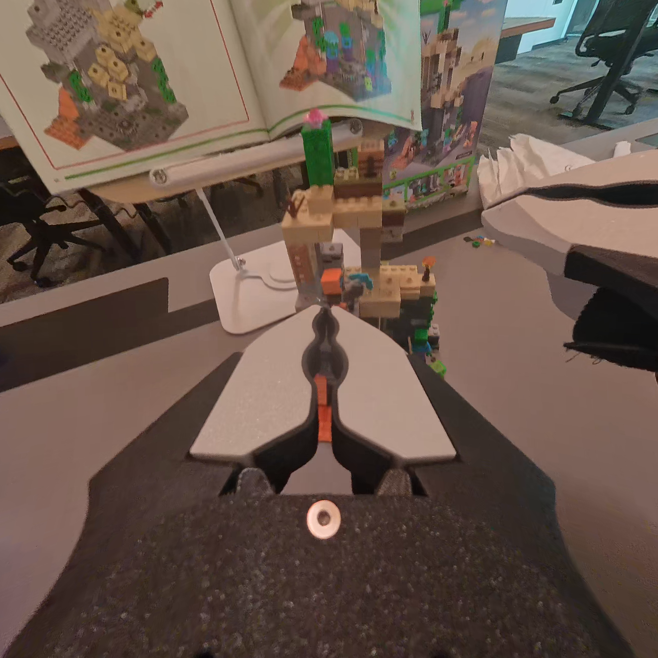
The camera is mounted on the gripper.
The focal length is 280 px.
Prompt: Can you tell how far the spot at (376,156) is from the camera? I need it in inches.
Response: Approx. 6.6 inches.

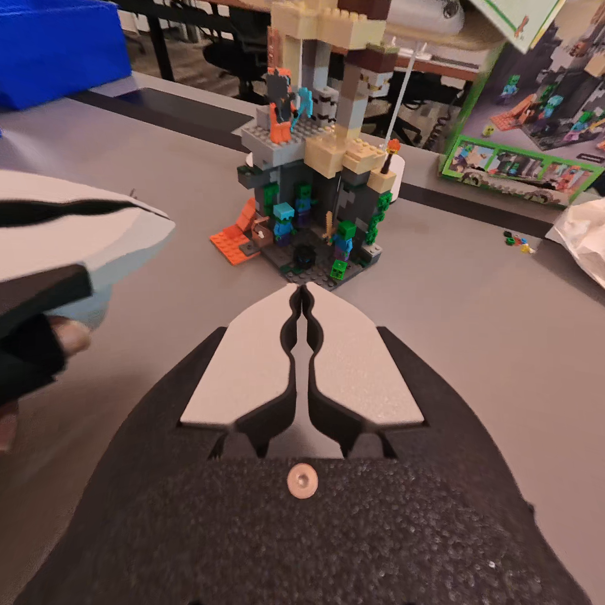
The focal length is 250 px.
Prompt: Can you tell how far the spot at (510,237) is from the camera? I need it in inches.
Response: Approx. 12.7 inches.

